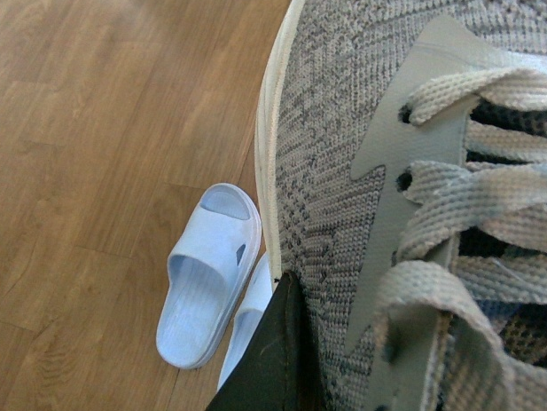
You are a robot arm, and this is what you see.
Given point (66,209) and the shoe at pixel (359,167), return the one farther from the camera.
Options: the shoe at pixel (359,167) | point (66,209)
point (66,209)

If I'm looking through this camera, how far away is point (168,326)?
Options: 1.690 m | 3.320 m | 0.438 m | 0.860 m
0.438 m

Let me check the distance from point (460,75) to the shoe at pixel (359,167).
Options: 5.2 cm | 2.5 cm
2.5 cm

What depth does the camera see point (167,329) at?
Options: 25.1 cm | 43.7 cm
43.7 cm

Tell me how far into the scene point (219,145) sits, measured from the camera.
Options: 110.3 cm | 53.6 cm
53.6 cm

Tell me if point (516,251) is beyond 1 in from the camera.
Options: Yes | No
Yes

